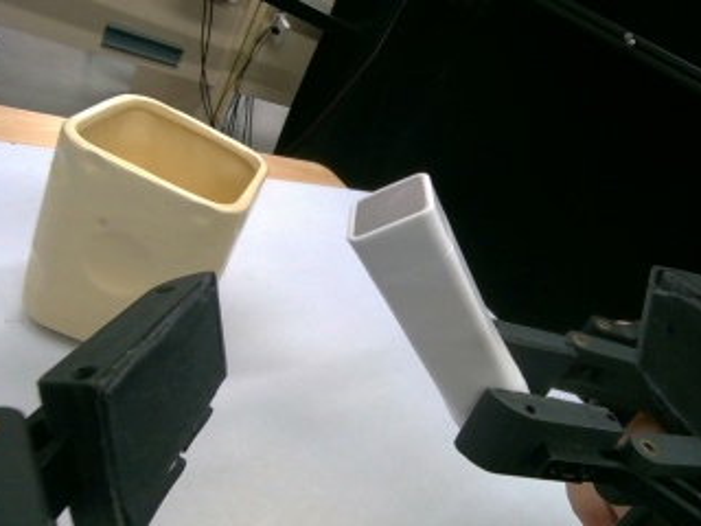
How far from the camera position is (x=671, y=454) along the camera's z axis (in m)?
0.122

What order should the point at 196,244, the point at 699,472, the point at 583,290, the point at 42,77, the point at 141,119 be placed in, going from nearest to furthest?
the point at 699,472 → the point at 196,244 → the point at 141,119 → the point at 583,290 → the point at 42,77

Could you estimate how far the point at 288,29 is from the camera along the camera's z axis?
1596 millimetres

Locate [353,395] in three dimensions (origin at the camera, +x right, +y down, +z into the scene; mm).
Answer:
(3, 89, 321)

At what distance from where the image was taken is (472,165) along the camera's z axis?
53.41 inches

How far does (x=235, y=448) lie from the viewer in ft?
0.817

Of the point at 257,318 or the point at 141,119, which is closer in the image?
the point at 141,119

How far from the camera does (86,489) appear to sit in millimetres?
63

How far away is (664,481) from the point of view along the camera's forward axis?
118mm

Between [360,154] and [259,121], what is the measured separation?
54.7cm

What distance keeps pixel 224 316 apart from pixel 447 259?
0.812ft

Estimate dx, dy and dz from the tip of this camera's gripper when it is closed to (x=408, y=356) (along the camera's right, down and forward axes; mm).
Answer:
(31, 69, 275)

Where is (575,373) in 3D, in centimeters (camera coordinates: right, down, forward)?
(8.0, 3.9, 16.4)

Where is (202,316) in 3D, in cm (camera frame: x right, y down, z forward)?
(-2.6, 0.9, 8.5)

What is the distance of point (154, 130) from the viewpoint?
26.7 cm

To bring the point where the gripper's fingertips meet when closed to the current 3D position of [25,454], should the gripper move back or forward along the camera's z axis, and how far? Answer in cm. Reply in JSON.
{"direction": "back", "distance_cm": 5.7}

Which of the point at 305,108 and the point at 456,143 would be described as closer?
the point at 456,143

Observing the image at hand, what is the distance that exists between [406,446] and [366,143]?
1377 millimetres

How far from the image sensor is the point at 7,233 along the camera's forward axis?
291 millimetres

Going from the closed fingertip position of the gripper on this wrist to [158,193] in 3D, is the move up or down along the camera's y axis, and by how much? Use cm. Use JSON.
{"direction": "up", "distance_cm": 3.6}

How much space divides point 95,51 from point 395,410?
1.426 metres

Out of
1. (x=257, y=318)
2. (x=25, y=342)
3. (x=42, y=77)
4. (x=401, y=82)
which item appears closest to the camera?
(x=25, y=342)

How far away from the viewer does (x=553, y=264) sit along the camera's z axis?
119.1 centimetres

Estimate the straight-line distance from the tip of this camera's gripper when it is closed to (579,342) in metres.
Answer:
0.081

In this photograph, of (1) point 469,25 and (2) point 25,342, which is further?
(1) point 469,25

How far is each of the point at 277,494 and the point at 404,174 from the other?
1385 millimetres

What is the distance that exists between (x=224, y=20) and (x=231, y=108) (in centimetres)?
30.4
